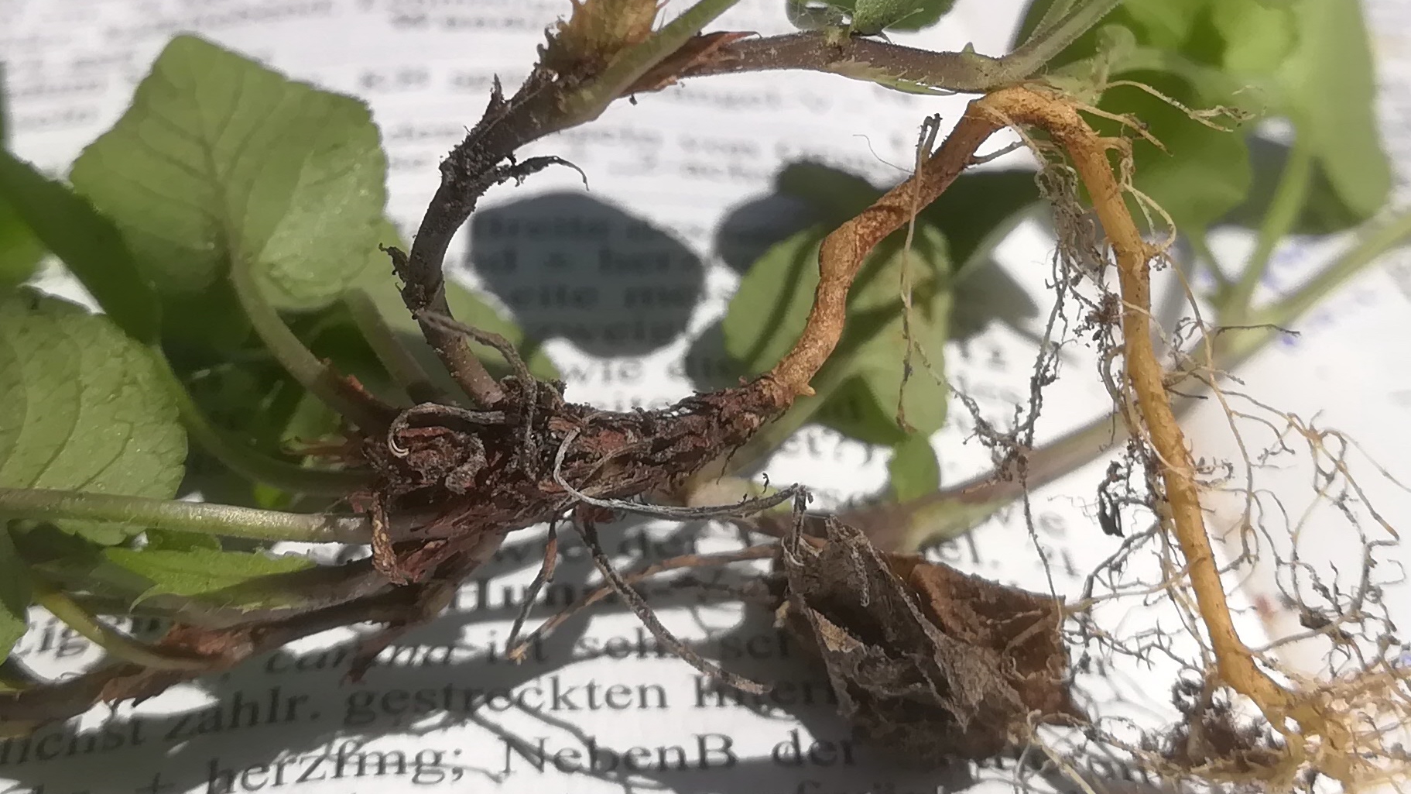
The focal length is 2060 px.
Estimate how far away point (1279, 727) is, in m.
0.10
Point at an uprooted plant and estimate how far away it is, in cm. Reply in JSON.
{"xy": [830, 331], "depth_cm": 9.5}
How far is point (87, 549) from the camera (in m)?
0.10
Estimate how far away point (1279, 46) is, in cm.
12.7
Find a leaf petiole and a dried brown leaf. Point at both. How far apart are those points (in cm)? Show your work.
Leaf petiole: at (168, 514), depth ≈ 9.0 cm
Dried brown leaf: at (922, 645), depth ≈ 9.7 cm
Difference across the image ≈ 3.4 cm
Depth difference = 9.7 - 9.0 = 0.7 cm
Total distance = sqrt(difference across the image^2 + depth difference^2) = sqrt(3.4^2 + 0.7^2) = 3.5 cm
